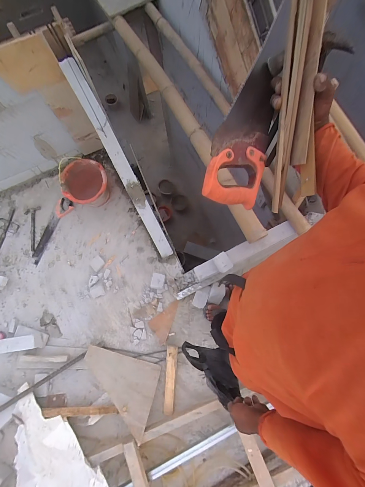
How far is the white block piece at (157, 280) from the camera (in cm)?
132.1
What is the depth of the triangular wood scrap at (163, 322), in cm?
127.6
